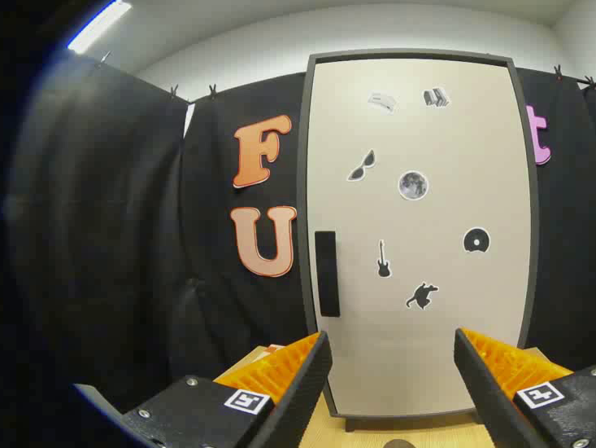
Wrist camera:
Operator: What's the spatial distance between the closed shoe cabinet at (x=422, y=238) and the black handle at (x=326, y=272)? Reply in plain English.
Robot: The 3D distance between the closed shoe cabinet at (x=422, y=238) and the black handle at (x=326, y=272) comes to 5 in.
Operator: Tell me the distance from the viewpoint to the black handle at (x=326, y=272). Reply in plain English.
Robot: The depth of the black handle at (x=326, y=272) is 14 in.
Operator: For this image, is the spot at (x=398, y=345) less than 9 in away from the camera? Answer yes or no.
Robot: No.
Operator: Depth reading at the spot at (x=438, y=366)? Reply in plain English.
Robot: The camera sees the spot at (x=438, y=366) at a depth of 12 in.
Operator: The spot at (x=313, y=260) and the closed shoe cabinet at (x=422, y=238): which one is nearer to the camera? Reply in plain English.
Robot: Measured from the camera, the closer of the spot at (x=313, y=260) and the closed shoe cabinet at (x=422, y=238) is the closed shoe cabinet at (x=422, y=238).
